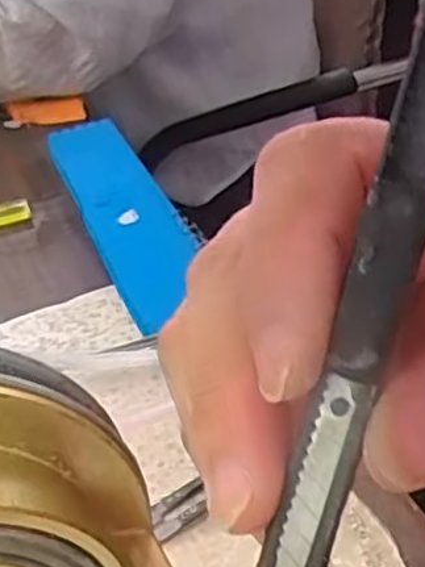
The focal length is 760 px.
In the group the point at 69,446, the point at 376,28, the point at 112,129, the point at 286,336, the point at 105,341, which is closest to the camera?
the point at 286,336

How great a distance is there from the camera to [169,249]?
1.778ft

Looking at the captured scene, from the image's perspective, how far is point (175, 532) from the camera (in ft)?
1.159

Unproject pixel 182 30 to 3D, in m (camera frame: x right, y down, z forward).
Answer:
(-0.026, -0.246, 0.817)

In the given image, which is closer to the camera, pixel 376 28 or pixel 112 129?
pixel 112 129

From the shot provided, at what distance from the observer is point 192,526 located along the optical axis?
35.5 centimetres

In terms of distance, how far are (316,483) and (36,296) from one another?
41.7 centimetres

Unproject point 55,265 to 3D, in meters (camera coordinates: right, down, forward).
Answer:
(-0.106, -0.010, 0.551)

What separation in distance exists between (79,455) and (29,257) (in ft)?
1.333

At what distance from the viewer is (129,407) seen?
433 millimetres

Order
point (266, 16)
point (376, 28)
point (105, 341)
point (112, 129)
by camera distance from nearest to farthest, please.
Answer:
point (105, 341) < point (112, 129) < point (266, 16) < point (376, 28)

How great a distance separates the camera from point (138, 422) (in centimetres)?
41.9

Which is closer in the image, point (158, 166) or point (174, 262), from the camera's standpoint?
point (174, 262)

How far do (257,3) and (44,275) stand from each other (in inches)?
19.12

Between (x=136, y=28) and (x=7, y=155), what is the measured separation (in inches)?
6.52

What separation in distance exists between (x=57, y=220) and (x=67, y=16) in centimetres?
19.8

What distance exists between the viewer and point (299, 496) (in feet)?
0.428

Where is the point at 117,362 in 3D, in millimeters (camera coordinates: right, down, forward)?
(-53, 46, 442)

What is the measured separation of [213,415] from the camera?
0.136 metres

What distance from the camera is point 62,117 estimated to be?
0.755 m

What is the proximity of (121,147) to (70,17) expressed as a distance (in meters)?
0.136

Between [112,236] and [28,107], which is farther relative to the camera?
[28,107]

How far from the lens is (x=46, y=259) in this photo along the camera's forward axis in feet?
1.835
